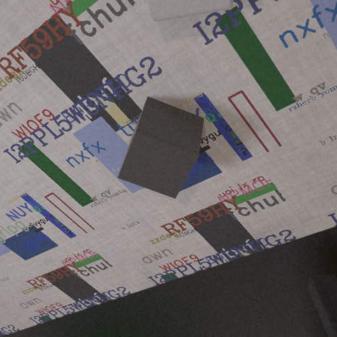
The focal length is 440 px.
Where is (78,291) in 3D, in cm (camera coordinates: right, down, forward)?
(-9.8, 13.4, 47.9)

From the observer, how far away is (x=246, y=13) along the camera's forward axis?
257 millimetres

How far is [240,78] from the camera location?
0.935 feet

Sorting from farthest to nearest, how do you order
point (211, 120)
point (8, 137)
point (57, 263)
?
point (57, 263)
point (8, 137)
point (211, 120)

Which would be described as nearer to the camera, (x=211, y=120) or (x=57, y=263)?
(x=211, y=120)

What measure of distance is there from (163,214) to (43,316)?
0.808ft

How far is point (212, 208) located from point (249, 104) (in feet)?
0.342

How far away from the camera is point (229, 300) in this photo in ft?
6.631

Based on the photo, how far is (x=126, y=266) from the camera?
436 millimetres

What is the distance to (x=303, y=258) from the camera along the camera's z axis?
175.8cm

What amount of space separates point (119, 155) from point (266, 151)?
0.111 meters

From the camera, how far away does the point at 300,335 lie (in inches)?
83.66

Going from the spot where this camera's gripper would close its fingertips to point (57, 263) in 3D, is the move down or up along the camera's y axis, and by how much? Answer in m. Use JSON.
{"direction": "down", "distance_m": 0.067}

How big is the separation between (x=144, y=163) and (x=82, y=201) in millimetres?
117

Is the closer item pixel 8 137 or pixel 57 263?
pixel 8 137

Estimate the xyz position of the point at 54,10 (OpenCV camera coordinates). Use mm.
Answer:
(-70, -98, 272)

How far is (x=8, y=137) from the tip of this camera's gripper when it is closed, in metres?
0.265

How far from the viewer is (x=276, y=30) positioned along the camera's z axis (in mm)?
261

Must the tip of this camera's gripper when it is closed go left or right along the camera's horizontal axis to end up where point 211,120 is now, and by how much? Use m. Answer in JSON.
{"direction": "right", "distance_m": 0.044}

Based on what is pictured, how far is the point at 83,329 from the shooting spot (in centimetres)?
239.3

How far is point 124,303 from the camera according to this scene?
7.097 ft

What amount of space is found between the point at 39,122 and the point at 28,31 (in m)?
0.072

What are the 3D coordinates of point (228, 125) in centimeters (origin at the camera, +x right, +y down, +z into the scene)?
(4.2, -3.0, 31.0)

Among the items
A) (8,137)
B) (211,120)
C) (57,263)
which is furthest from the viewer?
(57,263)

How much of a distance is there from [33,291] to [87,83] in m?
0.288
